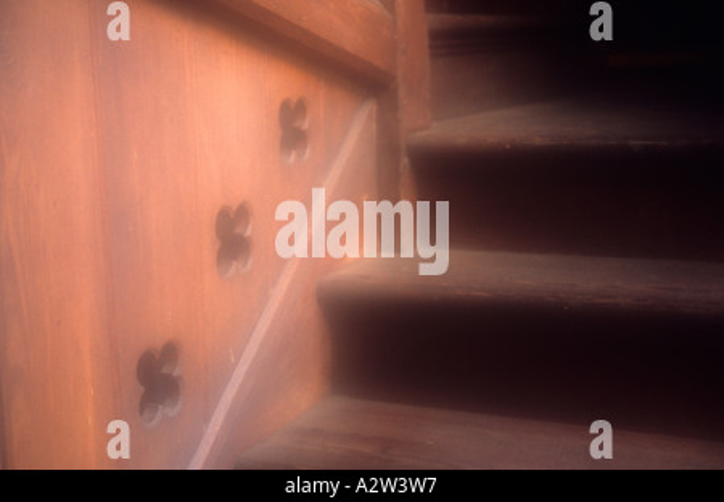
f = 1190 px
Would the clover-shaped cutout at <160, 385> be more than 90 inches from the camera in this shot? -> Nope.
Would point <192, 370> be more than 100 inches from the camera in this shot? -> Nope.
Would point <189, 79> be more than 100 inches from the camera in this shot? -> Nope.
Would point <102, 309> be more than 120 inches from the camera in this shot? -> Nope.
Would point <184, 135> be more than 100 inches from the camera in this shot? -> Nope.
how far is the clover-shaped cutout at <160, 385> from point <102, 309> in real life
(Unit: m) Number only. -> 0.138
